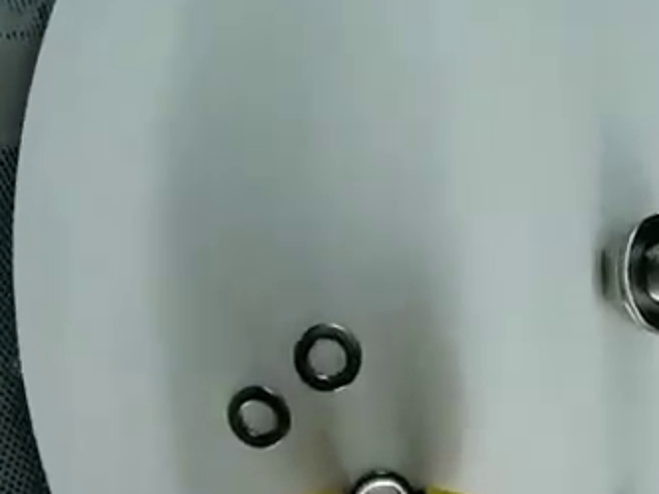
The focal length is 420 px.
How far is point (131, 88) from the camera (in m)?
0.116
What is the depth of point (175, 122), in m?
0.117
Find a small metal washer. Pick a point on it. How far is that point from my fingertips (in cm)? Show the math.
Where the fingertips would meet: at (408, 477), depth ≈ 12.8 cm
Small metal washer: at (320, 334), depth ≈ 11.9 cm
Ahead = object depth − fingertip depth = 11.9 − 12.8 = -0.9 cm
Right of the fingertips ≈ -2.7 cm
Down from the fingertips ≈ -4.7 cm
Total distance = √(ahead² + right² + down²) = √((-0.9)² + (-2.7)² + (-4.7)²) = 5.5 cm
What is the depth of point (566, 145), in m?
0.119
